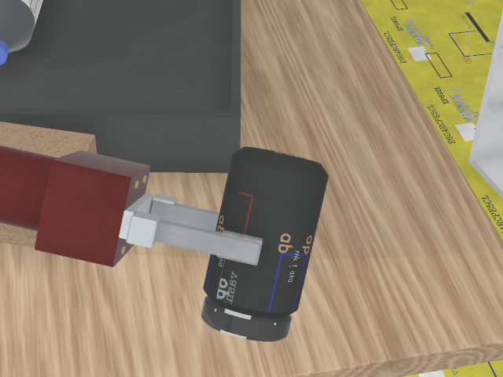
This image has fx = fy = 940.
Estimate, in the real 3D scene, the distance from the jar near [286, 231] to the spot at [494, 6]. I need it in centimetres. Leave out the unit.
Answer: 237.5
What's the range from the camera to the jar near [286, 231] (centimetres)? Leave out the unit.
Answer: 57.0
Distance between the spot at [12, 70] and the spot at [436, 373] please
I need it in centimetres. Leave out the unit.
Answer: 101.5
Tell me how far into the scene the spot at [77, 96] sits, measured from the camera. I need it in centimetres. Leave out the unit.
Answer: 109.6
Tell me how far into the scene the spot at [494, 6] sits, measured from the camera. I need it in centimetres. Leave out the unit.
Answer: 277.2
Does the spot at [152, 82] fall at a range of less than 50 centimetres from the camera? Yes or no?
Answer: No
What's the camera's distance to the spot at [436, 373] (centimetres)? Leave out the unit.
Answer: 176.0
